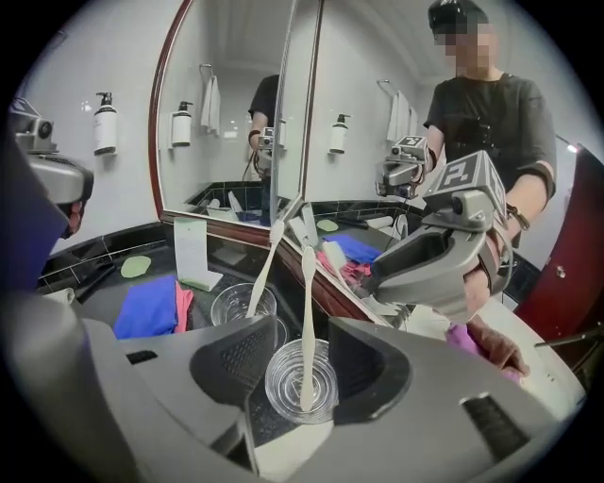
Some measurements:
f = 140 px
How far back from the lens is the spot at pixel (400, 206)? 49.6 in.
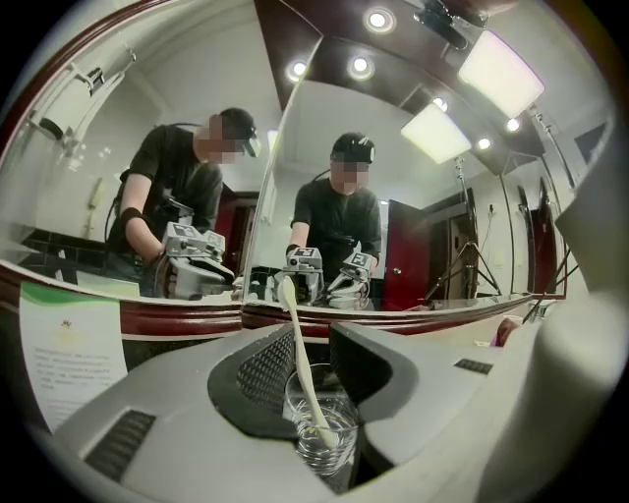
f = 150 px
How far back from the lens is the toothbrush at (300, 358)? 4.8 in.
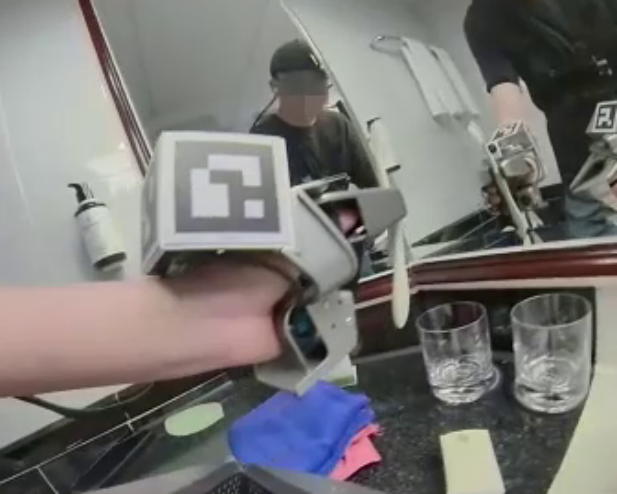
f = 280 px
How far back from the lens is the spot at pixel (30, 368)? 3.5 in.
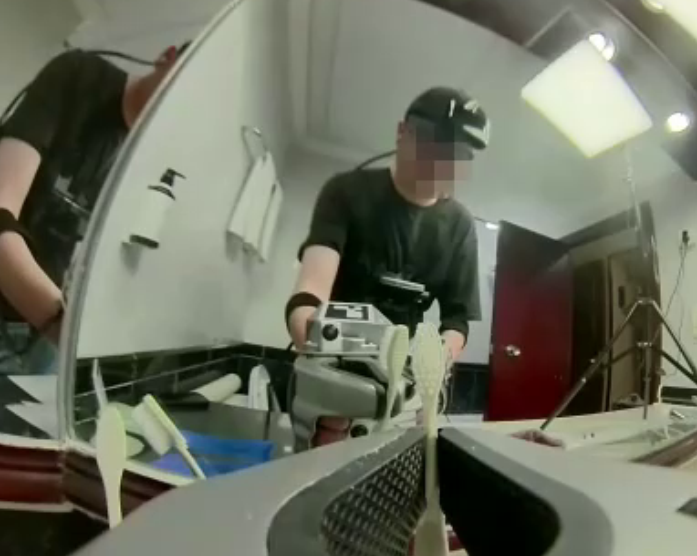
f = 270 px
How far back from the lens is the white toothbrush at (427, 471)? 3.5 in.
